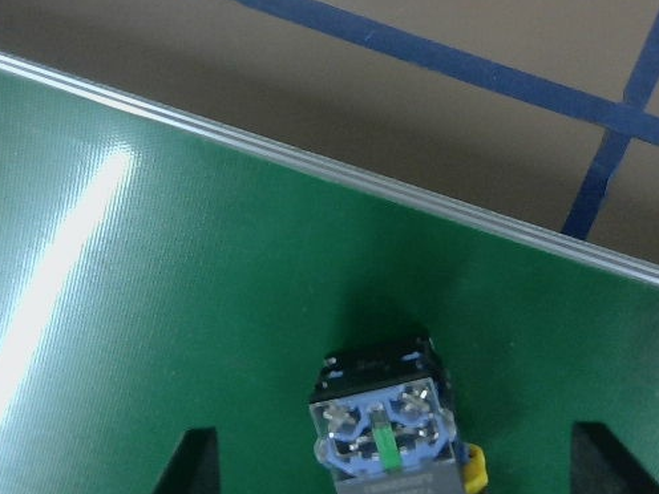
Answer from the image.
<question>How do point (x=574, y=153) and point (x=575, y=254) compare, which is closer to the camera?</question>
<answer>point (x=575, y=254)</answer>
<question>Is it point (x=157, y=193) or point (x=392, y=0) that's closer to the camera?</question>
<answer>point (x=157, y=193)</answer>
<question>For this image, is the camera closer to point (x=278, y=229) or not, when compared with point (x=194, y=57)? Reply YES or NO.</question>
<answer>YES</answer>
